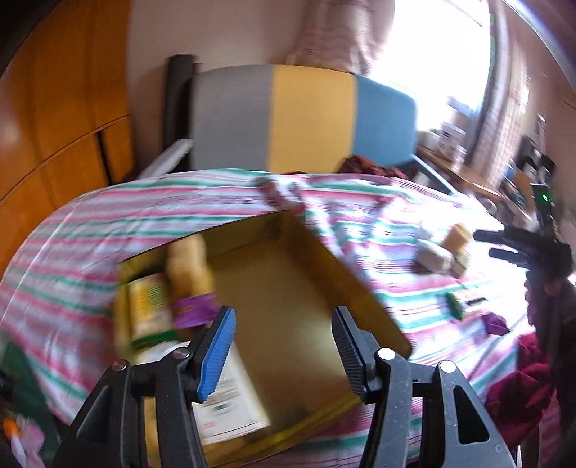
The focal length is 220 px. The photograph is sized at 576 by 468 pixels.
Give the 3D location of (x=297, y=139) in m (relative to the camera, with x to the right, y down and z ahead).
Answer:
(0.061, -0.492, 0.894)

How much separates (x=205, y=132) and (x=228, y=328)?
1.007 m

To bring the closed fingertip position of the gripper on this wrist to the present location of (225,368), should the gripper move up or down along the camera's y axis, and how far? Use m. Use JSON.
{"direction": "down", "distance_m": 0.062}

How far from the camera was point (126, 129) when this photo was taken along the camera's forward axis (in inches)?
35.39

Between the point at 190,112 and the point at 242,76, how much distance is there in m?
0.286

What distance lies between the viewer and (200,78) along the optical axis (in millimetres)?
731

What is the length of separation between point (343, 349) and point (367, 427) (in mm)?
170

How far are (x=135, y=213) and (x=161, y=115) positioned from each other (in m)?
0.895

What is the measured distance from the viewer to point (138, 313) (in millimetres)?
224

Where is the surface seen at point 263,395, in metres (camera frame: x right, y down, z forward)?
(-0.021, 0.151, 0.194)

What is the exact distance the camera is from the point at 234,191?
475 millimetres

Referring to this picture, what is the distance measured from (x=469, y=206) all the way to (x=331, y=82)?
792 millimetres

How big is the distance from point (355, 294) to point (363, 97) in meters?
0.982

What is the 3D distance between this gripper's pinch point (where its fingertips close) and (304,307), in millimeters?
153

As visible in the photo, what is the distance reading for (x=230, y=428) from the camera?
12.2 cm

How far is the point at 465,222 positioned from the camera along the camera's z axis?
50.8 cm

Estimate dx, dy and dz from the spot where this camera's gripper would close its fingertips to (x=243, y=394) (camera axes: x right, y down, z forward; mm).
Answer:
(-31, 78, 14)

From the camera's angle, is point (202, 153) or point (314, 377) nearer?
point (314, 377)

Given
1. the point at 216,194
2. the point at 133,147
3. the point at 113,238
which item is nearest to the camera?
the point at 113,238

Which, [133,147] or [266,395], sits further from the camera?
[133,147]

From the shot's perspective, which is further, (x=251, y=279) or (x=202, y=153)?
(x=202, y=153)

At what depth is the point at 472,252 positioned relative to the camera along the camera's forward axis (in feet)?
1.327

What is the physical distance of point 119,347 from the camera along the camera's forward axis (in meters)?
0.163

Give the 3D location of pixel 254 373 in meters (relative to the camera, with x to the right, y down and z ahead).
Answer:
(-0.031, 0.132, 0.212)

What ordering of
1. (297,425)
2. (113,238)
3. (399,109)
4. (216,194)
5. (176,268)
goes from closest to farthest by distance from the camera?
(297,425), (176,268), (113,238), (216,194), (399,109)

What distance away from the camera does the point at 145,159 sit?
1.110 meters

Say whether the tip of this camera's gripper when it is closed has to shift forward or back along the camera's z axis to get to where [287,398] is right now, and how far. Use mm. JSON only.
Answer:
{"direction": "forward", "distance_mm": 62}
